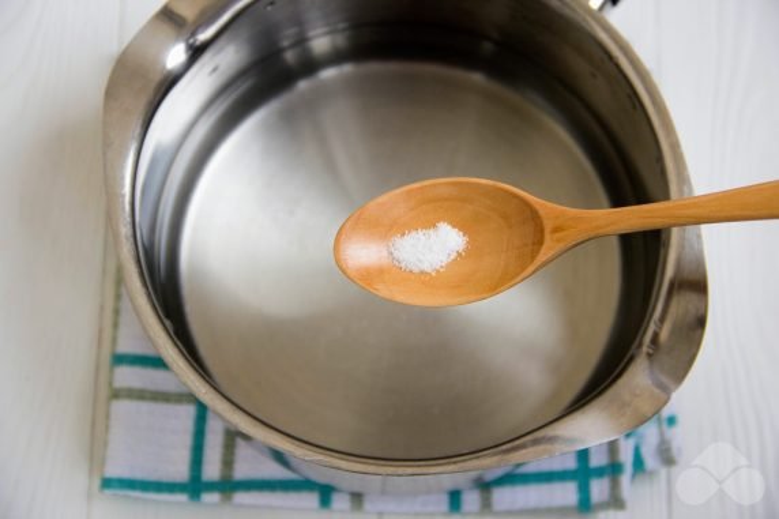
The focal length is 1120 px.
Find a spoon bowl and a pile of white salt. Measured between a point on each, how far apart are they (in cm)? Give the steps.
Spoon bowl: at (460, 209), depth ≈ 37.4 cm
Pile of white salt: at (426, 248), depth ≈ 37.1 cm
Gap in the image plane ≈ 1.8 cm
Depth gap = 37.4 − 37.1 = 0.3 cm
Distance = √(gap in the image plane² + depth gap²) = √(1.8² + 0.3²) = 1.8 cm
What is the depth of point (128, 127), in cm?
36.2
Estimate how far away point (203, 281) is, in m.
0.415
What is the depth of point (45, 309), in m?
0.412
